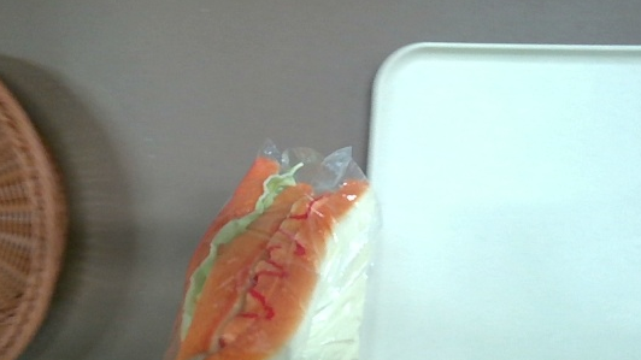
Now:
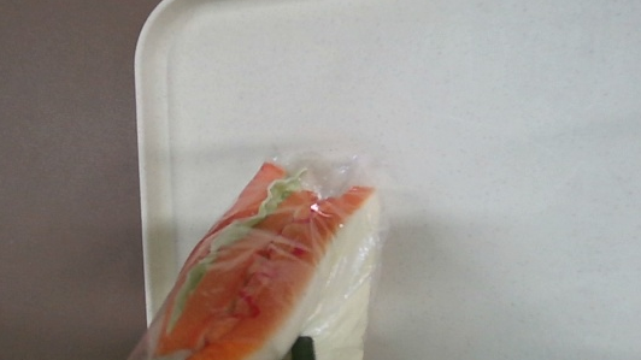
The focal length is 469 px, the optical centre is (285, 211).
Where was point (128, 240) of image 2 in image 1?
hidden
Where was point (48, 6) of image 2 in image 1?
[301, 35]
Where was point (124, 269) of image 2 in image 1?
hidden
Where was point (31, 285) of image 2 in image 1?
hidden
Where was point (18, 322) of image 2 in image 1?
hidden
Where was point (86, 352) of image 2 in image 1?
hidden
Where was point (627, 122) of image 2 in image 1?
out of view
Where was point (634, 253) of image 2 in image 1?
out of view
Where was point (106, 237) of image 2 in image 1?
hidden
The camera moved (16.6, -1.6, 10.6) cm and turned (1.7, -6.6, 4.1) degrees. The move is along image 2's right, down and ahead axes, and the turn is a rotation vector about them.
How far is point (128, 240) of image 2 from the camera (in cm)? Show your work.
Same point in image 1: hidden, so can't triangulate
Depth by eye ≈ 24.0 cm
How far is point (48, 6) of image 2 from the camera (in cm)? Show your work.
Same point in image 1: (301, 35)
Lens distortion: small
With the camera's turn undone = (301, 35) rotated by (-1.7, 6.6, -4.1) degrees = (343, 47)
Parallax in x = 343 − 48 = 295 px
Pixels from centre = 343 − 285 = 58 px
Depth = (focal length × move right − pixels from centre × move ahead) / parallax = (469 × 16.6 − 58 × 10.6) / 295 = (7785.4 − 614.8) / 295 = 7170.6 / 295 = 24.3 cm
